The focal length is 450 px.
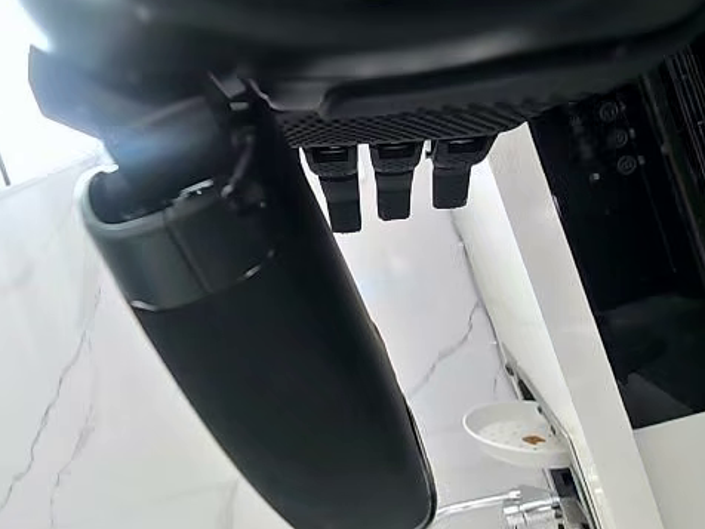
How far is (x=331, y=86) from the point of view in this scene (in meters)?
0.054

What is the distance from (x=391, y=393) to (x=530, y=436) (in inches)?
25.73

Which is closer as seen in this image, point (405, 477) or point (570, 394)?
point (405, 477)

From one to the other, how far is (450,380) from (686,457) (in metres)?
0.527

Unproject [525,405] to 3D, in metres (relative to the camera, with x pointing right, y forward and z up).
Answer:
(0.260, 0.695, -0.212)

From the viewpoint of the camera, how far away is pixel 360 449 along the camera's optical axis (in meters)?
0.071

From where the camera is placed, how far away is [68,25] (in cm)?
4.5

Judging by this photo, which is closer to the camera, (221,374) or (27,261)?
(221,374)

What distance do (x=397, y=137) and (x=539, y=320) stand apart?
0.350 meters

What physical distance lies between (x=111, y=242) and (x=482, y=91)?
0.050 meters

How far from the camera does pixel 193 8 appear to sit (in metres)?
0.043

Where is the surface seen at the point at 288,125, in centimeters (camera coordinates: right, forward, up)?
(-1.0, 7.1, 2.2)

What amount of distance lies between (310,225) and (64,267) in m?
1.124

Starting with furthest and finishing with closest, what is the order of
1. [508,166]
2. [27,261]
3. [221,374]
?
[27,261] → [508,166] → [221,374]

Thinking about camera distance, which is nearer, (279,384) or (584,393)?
(279,384)

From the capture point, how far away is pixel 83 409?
3.312 ft

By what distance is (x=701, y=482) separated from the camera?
41.5cm

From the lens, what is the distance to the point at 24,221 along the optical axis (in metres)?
0.985

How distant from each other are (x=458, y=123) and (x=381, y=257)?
85.0cm

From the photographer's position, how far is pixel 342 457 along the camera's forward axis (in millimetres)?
70

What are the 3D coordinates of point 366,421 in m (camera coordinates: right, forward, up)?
(0.002, 0.070, -0.024)

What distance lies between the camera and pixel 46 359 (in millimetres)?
1011

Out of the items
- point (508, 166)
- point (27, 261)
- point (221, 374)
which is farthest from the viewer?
point (27, 261)
